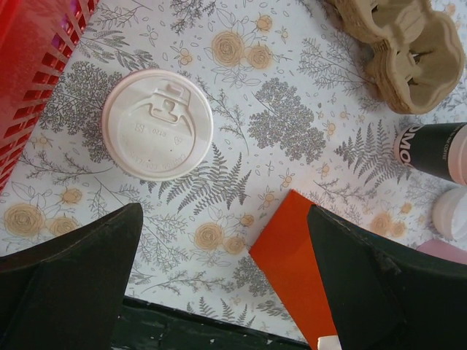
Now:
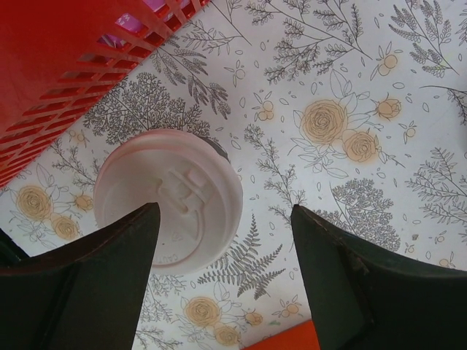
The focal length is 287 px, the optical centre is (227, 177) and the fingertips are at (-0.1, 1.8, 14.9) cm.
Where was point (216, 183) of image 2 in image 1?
[189, 87]
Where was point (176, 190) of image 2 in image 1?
[164, 107]
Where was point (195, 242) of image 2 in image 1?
[191, 137]
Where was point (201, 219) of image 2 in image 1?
[189, 119]
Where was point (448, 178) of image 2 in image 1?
[319, 56]
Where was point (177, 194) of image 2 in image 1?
[165, 110]
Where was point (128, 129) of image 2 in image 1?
[83, 115]
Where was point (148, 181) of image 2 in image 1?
[142, 109]
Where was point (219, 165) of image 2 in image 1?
[184, 78]
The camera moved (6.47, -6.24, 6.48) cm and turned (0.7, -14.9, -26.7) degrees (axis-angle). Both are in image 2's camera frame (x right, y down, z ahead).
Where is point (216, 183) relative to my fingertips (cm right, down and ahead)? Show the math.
Same point in image 1: (189, 87)
Lens distortion: small
Without the rotation = (189, 87) rotated by (-0.7, 14.9, 26.7) degrees = (306, 99)
Disparity in x = 306 - 216 = 90 px
Pixels from centre = 306 - 227 = 79 px
Depth = (focal length × move right - pixels from centre × move ahead) / disparity = (287 × 6.47 - 79 × 6.48) / 90 = (1856.89 - 511.92) / 90 = 1344.97 / 90 = 14.9 cm
Right of the camera = (x - centre x) × depth / focal length = (216 - 227) × 14.9 / 287 = -0.6 cm
Down from the camera = (y - centre y) × depth / focal length = (183 - 177) × 14.9 / 287 = 0.3 cm
From the fingertips = (right, down, depth) - fingertips = (-0.6, 0.3, 14.9) - (-0.1, 1.8, 14.9) = (-0.5, -1.5, 0.0) cm
Would closing now pinch that exact spot? maybe
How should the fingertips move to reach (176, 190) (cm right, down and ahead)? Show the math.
Same point in image 1: (164, 107)
Lens distortion: small
Without the rotation = (164, 107) rotated by (-0.7, 14.9, 26.7) degrees = (274, 108)
Disparity in x = 274 - 176 = 98 px
Pixels from centre = 274 - 227 = 47 px
Depth = (focal length × move right - pixels from centre × move ahead) / disparity = (287 × 6.47 - 47 × 6.48) / 98 = (1856.89 - 304.56) / 98 = 1552.33 / 98 = 15.8 cm
Right of the camera = (x - centre x) × depth / focal length = (176 - 227) × 15.8 / 287 = -2.8 cm
Down from the camera = (y - centre y) × depth / focal length = (190 - 177) × 15.8 / 287 = 0.7 cm
From the fingertips = (right, down, depth) - fingertips = (-2.8, 0.7, 15.8) - (-0.1, 1.8, 14.9) = (-2.7, -1.1, 0.9) cm
Would closing now pinch that exact spot? maybe
